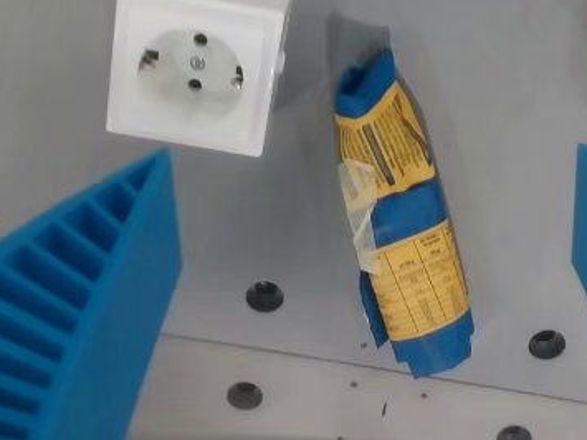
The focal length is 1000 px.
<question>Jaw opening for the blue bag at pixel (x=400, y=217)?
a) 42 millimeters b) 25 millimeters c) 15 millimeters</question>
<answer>a)</answer>
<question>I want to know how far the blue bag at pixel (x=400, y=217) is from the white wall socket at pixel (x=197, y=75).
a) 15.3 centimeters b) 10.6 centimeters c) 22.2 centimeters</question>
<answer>b)</answer>
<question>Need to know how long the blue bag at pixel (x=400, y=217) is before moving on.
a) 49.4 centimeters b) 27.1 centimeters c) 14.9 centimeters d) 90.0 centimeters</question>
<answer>c)</answer>
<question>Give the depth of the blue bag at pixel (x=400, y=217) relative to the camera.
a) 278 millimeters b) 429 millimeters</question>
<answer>b)</answer>
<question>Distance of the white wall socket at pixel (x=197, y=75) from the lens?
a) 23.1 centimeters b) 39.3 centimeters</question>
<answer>b)</answer>
